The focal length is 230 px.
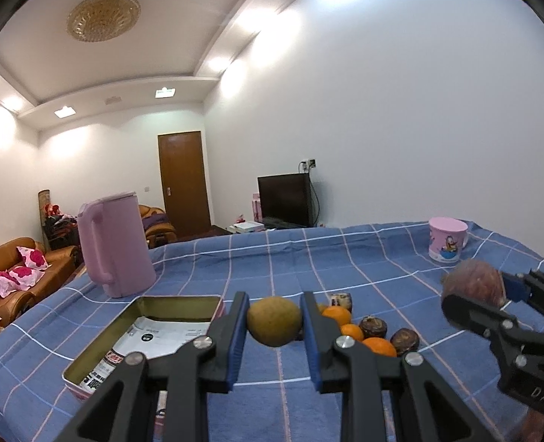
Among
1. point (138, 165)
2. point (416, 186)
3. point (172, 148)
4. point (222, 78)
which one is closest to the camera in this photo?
point (416, 186)

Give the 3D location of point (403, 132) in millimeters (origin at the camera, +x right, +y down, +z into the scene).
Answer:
(743, -521, 1090)

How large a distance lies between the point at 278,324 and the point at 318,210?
1.835 meters

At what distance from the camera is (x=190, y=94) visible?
3726mm

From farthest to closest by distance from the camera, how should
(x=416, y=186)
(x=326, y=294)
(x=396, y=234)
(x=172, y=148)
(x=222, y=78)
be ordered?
(x=172, y=148), (x=222, y=78), (x=416, y=186), (x=396, y=234), (x=326, y=294)

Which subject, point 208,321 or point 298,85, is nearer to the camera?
point 208,321

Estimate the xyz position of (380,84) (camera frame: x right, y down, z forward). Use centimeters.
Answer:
(65.8, -85.8, 112.1)

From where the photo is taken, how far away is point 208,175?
14.725 ft

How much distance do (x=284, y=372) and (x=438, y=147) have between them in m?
1.234

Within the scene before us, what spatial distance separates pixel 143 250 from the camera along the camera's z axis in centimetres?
45.4

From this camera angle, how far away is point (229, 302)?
1.201 feet

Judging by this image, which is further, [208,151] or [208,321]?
[208,151]

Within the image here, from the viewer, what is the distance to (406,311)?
0.901ft

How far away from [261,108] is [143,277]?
238.8 centimetres

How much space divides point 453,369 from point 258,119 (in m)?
2.679

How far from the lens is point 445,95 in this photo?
2.614ft

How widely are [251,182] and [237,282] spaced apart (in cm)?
251.6

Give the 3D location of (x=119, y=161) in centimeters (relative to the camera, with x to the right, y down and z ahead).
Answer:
(-280.3, -116.3, 349.8)

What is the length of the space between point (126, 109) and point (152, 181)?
1599 mm

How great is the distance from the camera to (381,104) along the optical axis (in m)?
1.166

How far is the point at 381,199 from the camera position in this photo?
1.332 metres

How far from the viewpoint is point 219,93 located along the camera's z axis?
338.8 cm

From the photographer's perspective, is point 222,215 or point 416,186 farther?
point 222,215
